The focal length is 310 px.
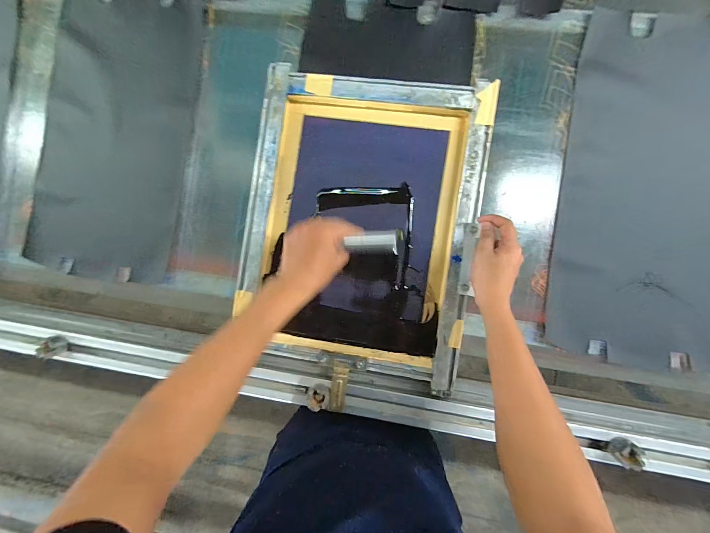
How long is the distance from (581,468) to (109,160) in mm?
859

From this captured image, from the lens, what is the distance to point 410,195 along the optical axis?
0.555 metres

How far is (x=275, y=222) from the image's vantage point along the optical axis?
570 millimetres

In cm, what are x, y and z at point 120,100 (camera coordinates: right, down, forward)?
(-45.6, -32.4, 60.0)

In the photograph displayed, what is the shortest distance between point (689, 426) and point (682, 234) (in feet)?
1.041

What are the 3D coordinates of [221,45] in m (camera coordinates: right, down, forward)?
(-0.254, -0.421, 0.585)

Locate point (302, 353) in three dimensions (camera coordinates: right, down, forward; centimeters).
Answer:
(-9.4, 15.5, 54.8)

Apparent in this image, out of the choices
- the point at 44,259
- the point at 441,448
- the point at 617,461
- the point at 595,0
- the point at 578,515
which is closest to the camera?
the point at 578,515

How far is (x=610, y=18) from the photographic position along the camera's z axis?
0.531 m

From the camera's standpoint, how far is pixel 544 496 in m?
0.298

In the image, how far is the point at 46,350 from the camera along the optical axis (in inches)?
22.73

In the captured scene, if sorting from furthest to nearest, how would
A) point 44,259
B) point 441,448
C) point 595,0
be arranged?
1. point 441,448
2. point 44,259
3. point 595,0

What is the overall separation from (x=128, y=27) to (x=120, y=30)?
17mm

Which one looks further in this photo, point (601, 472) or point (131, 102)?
point (601, 472)

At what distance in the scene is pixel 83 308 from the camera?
2.022ft

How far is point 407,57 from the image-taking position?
1.917 ft

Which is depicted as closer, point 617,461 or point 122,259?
point 617,461

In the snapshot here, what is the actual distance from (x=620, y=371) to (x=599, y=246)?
213 mm

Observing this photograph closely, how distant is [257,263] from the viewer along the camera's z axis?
0.557m

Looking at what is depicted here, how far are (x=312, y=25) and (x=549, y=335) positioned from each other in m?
0.703

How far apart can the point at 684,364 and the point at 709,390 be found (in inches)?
1.83

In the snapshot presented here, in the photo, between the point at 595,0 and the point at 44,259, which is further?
the point at 44,259

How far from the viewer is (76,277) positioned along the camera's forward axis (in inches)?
24.30
